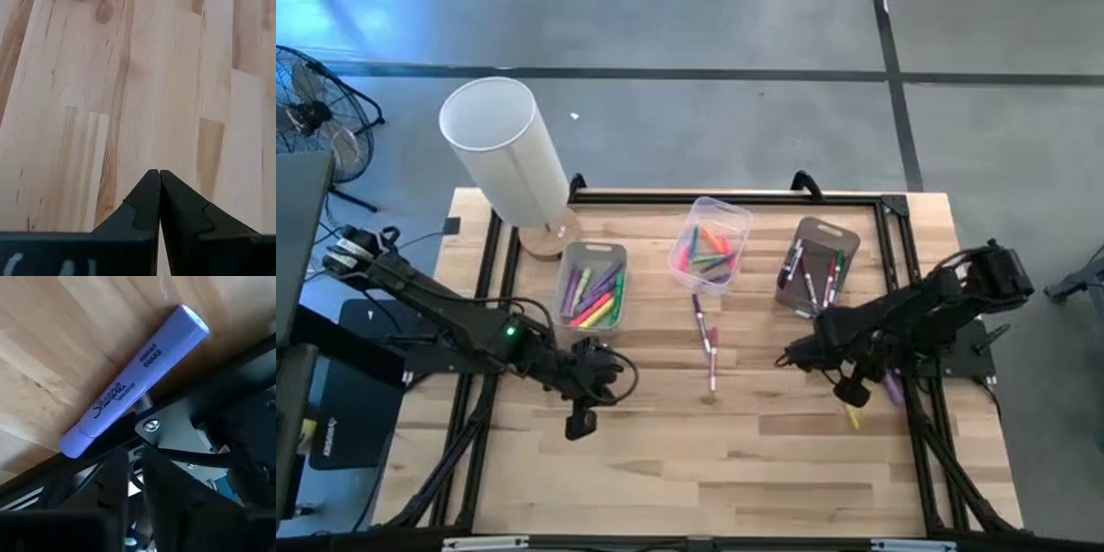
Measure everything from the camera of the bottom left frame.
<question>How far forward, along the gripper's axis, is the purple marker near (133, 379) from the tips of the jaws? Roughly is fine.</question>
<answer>4 cm.</answer>
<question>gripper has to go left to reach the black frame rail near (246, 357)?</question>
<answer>No.</answer>
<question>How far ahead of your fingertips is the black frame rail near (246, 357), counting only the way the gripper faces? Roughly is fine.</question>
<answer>4 cm.</answer>
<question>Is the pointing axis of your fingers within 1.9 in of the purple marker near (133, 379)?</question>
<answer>Yes.</answer>
